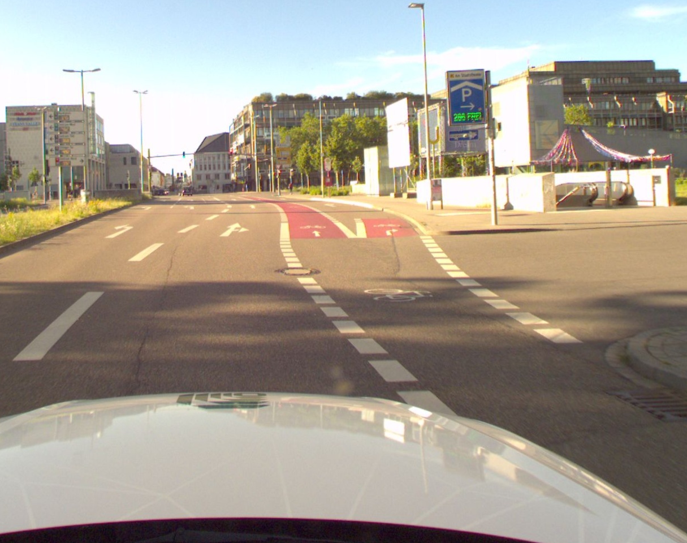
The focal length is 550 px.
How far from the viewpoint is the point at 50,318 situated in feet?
19.2

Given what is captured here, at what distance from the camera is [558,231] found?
1499 centimetres

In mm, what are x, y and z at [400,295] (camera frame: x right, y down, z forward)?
(654, 284, 7820)

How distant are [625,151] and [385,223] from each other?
2432 inches

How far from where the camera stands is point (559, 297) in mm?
7803

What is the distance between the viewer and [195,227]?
57.1 feet

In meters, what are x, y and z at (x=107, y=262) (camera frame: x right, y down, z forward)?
(-4.52, -0.11, 9.92)

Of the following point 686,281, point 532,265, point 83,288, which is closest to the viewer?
point 83,288

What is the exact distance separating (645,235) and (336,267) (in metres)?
7.61

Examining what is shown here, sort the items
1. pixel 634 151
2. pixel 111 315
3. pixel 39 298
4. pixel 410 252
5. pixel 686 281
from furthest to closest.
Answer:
1. pixel 634 151
2. pixel 410 252
3. pixel 686 281
4. pixel 39 298
5. pixel 111 315

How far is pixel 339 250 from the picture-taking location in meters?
12.0

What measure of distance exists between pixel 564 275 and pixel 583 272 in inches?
16.8

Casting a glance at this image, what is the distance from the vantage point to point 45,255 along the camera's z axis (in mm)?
10670

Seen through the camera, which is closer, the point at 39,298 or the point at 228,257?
the point at 39,298

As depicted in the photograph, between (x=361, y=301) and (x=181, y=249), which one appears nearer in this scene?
(x=361, y=301)

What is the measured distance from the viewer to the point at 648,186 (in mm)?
25019

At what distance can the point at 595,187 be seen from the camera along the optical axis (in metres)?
25.3

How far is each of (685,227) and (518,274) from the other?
26.1ft

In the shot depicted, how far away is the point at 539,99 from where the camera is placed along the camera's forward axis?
73297 millimetres

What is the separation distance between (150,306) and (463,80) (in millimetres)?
12053

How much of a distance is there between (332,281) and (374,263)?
201cm

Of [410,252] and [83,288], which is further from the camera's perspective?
[410,252]

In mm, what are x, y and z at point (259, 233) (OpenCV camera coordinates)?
(-2473, -1053, 15654)
